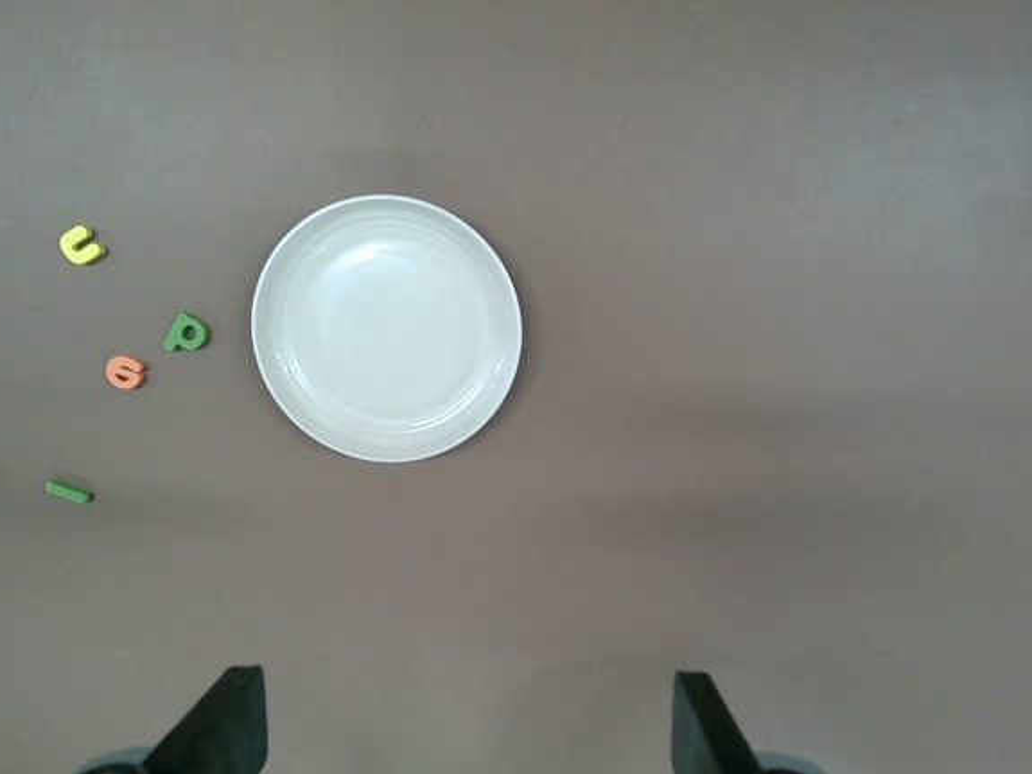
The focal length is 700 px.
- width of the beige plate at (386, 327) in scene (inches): 7.9
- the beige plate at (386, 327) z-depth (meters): 0.536
